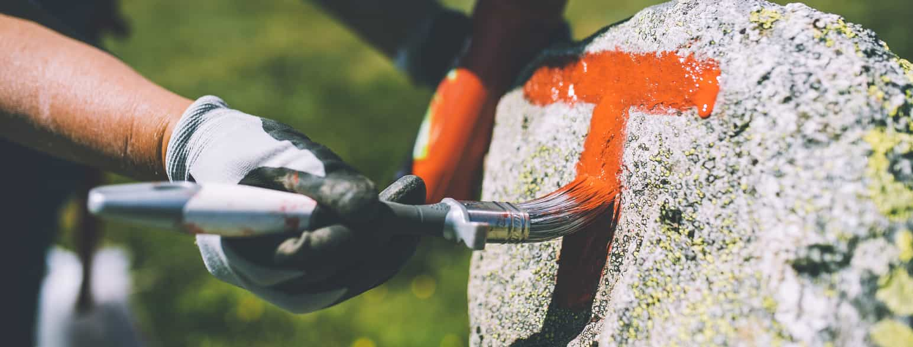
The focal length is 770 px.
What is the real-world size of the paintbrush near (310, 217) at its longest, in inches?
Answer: approx. 9 in
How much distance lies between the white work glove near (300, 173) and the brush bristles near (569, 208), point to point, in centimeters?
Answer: approx. 13 cm
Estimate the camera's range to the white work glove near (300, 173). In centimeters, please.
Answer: approx. 34 cm
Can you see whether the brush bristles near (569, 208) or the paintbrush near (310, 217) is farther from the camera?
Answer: the brush bristles
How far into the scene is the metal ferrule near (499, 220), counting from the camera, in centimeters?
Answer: approx. 35 cm
